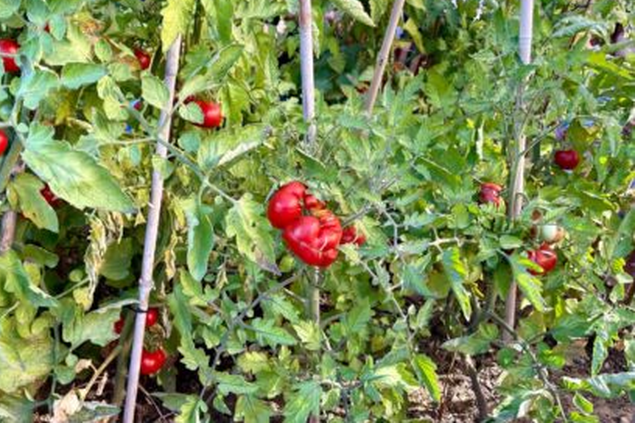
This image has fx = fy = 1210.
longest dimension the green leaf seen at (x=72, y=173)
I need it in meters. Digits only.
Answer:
0.16
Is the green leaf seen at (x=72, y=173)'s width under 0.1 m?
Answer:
yes
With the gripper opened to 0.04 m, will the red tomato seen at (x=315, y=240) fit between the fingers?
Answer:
no
